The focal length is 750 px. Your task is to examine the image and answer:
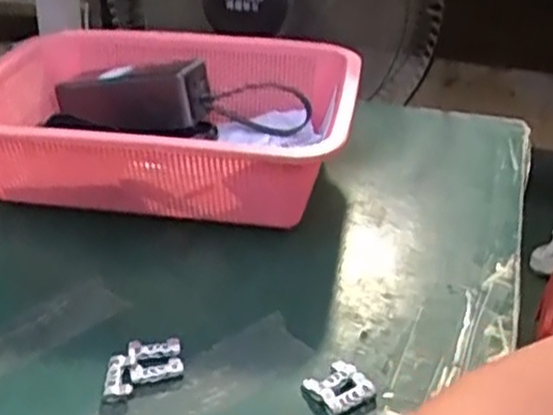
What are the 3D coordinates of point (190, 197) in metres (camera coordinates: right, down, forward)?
(-0.062, -0.007, 0.537)

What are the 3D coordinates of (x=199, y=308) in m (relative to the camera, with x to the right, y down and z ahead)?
(-0.048, 0.063, 0.468)

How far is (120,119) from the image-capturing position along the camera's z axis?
0.634 meters

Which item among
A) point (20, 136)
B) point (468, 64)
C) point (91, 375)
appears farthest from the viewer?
point (468, 64)

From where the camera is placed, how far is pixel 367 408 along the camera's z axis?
16.02 inches

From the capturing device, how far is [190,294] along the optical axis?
480 millimetres

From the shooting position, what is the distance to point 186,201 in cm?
54.0

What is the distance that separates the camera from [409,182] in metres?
0.633

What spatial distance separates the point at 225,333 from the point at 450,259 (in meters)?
0.175

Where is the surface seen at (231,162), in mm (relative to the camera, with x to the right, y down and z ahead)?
(-30, -30, 498)

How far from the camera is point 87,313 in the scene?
469mm

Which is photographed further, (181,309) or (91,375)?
(181,309)

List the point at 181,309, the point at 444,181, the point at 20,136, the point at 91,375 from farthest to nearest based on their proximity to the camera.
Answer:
the point at 444,181, the point at 20,136, the point at 181,309, the point at 91,375

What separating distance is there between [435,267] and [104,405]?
0.804ft

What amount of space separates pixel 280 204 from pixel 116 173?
11.9 centimetres

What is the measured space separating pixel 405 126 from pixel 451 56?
1.539 metres

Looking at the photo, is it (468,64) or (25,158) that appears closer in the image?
(25,158)

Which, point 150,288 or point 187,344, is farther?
point 150,288

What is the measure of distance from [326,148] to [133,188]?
142mm

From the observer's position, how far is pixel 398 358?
44.4 cm

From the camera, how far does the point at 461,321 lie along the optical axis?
1.556 ft

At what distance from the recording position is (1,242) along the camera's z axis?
541mm
